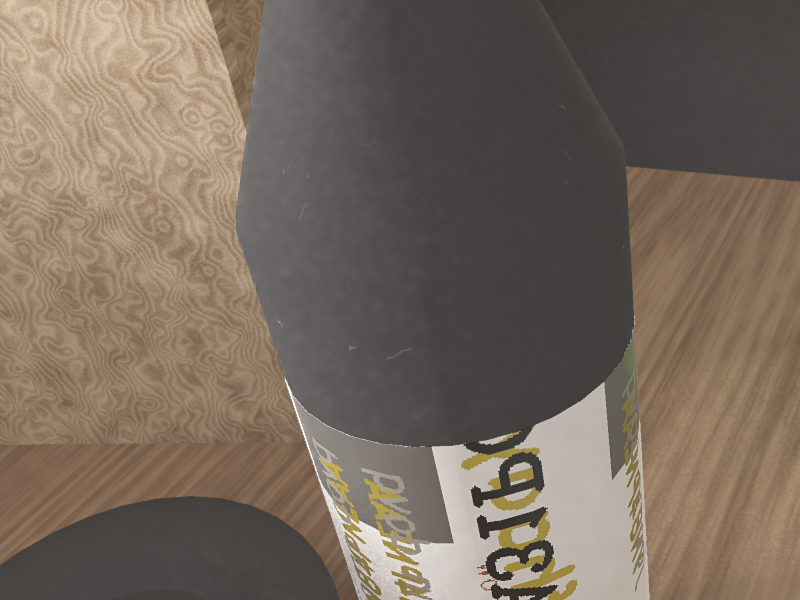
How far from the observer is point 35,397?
0.414 meters

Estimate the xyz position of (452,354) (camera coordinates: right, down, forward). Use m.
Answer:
(0.009, 0.009, 0.149)

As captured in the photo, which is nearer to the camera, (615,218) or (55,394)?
(615,218)

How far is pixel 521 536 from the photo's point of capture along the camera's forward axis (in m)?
0.175

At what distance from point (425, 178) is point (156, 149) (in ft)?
0.689

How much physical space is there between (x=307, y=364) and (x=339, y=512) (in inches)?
1.77

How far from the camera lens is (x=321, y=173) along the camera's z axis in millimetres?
142

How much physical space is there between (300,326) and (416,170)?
0.038 m

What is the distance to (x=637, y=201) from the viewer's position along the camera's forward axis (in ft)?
1.698

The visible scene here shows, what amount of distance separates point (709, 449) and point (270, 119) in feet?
0.860

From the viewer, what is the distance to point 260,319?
1.183 feet

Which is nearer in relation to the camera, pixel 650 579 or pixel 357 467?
pixel 357 467

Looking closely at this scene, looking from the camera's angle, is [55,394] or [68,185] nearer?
[68,185]

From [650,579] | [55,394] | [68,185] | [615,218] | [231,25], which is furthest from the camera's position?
[231,25]

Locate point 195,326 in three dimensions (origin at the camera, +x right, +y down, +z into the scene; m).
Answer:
(-0.086, 0.011, 0.369)

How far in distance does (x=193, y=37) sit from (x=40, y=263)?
0.129 metres

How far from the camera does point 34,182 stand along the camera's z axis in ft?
1.121

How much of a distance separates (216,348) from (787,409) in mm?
237

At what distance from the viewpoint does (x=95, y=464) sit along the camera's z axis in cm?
41.2

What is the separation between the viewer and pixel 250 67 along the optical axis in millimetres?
606

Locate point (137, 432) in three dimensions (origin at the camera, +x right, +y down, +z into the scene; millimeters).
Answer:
(-123, 62, 415)

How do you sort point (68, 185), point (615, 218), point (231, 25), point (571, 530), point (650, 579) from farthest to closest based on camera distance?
point (231, 25)
point (68, 185)
point (650, 579)
point (571, 530)
point (615, 218)

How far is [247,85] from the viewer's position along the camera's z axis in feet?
2.014
